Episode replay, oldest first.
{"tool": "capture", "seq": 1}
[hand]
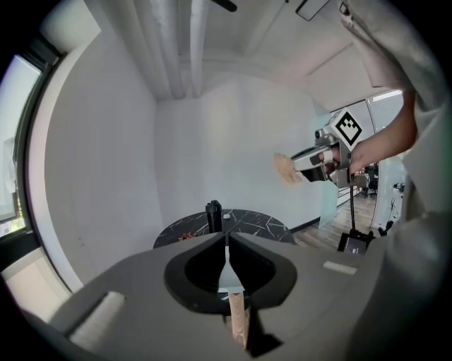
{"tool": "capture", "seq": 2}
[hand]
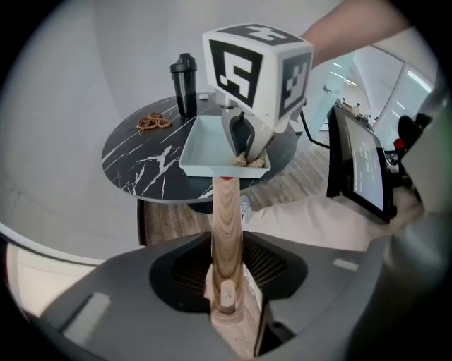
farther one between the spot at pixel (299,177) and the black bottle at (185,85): The spot at pixel (299,177)
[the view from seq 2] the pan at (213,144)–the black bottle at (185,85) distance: 0.24m
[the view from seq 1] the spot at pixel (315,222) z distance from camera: 1.44m
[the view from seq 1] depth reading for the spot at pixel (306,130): 1.30m
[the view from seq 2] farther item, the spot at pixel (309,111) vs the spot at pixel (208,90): The spot at pixel (309,111)
